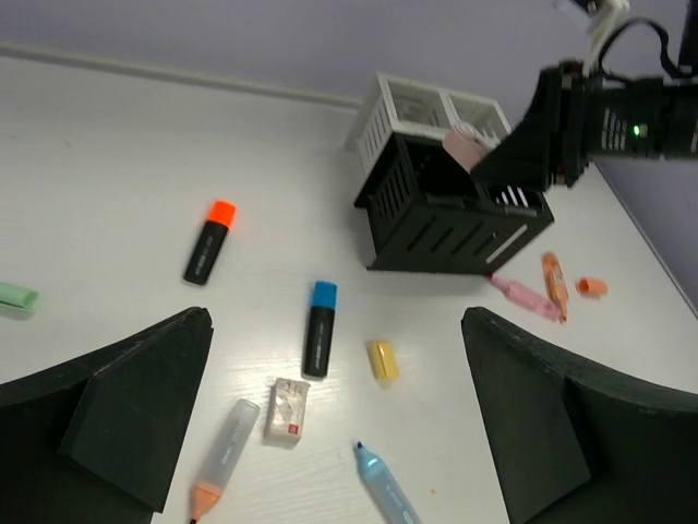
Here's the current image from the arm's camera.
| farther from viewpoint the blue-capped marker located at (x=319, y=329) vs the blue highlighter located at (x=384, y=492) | The blue-capped marker. |
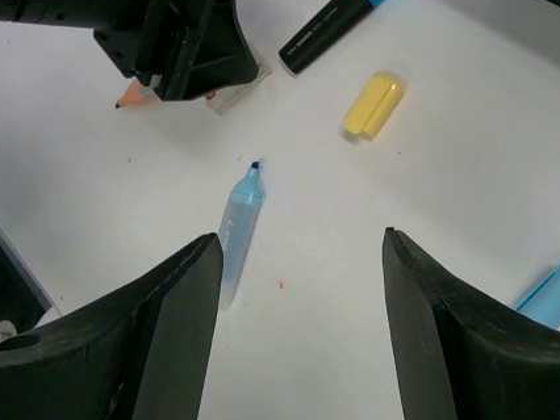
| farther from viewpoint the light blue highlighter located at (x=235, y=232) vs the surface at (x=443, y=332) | The light blue highlighter located at (x=235, y=232). |
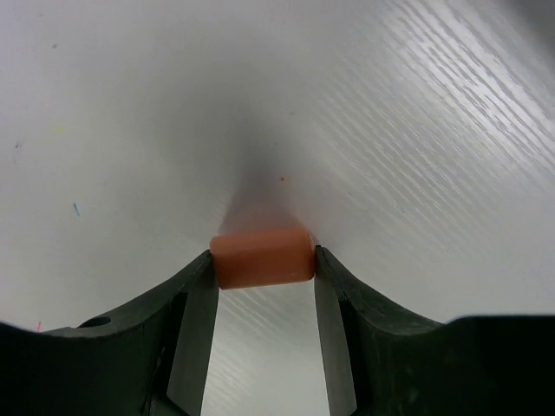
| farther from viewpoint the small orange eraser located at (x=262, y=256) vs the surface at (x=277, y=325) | The surface at (x=277, y=325). |
